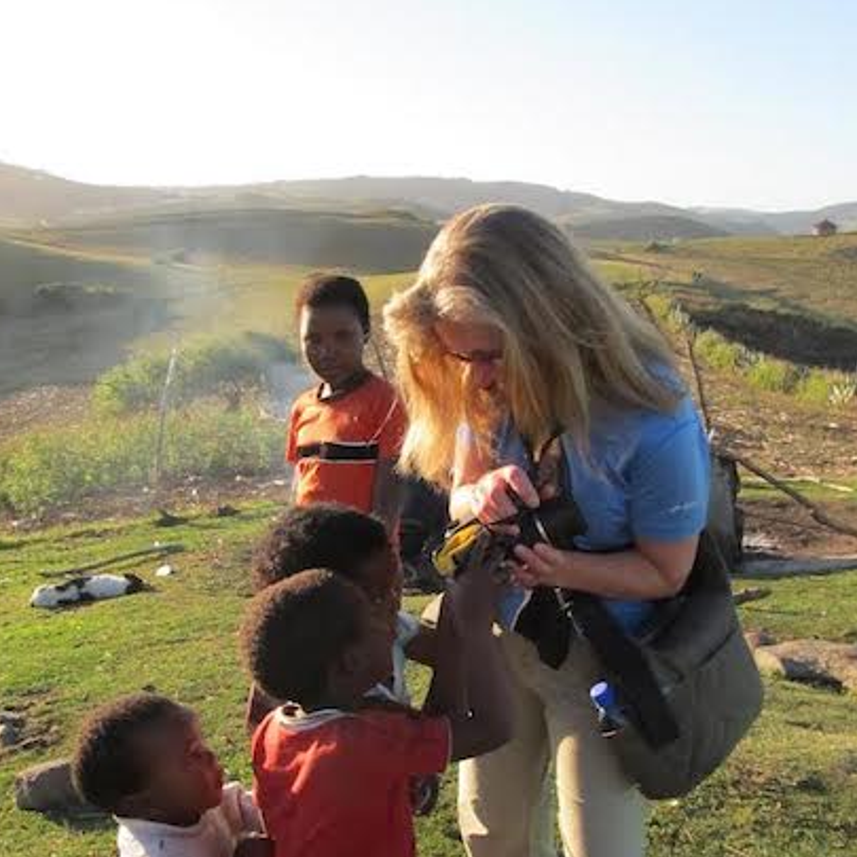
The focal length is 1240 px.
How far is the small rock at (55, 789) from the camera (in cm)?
471.1
